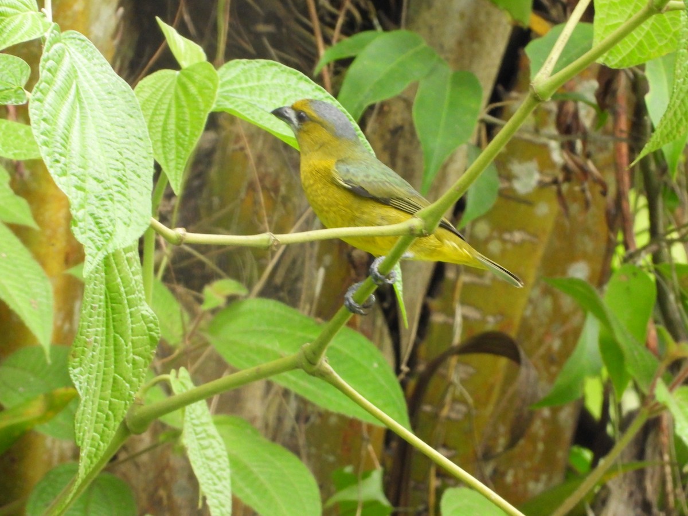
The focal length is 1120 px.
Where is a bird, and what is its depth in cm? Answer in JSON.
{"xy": [368, 192], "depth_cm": 38.7}
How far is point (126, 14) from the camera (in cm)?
37.3
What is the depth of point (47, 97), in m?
0.23
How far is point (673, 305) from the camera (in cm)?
51.2
